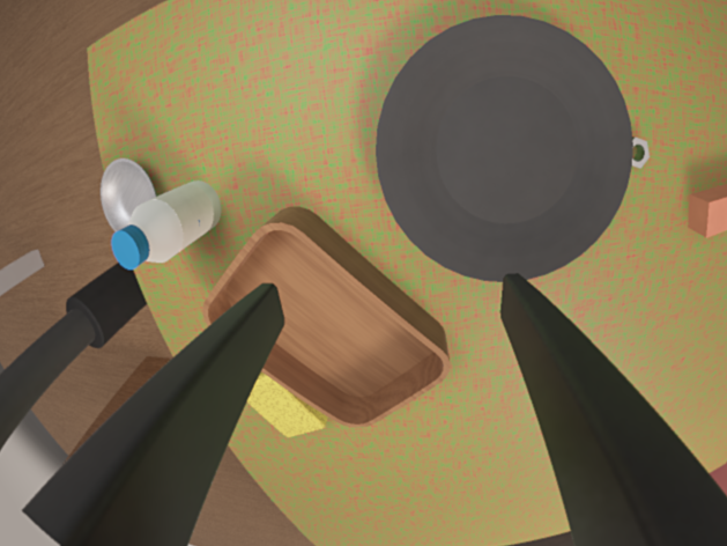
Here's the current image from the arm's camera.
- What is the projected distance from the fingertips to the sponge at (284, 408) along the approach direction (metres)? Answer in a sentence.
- In the pointing direction, the distance still to close between the jaws and the sponge at (284, 408) is 0.158 metres.
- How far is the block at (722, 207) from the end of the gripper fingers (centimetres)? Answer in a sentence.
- Measured at the fingertips, my distance to the block at (722, 207) is 36.9 centimetres.
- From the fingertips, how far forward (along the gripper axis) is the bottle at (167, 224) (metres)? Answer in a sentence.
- In the gripper's forward direction, the gap from the tips to the bottle at (167, 224) measures 0.099 metres.
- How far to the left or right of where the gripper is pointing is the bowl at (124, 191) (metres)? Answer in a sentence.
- The lateral shift required before the jaws line up with the bowl at (124, 191) is 0.296 metres to the left.
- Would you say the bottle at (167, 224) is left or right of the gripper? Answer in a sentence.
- To line up with the bottle at (167, 224), the gripper must shift left.
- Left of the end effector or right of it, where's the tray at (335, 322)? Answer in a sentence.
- Aligning the TCP with the tray at (335, 322) requires a shift to the left.
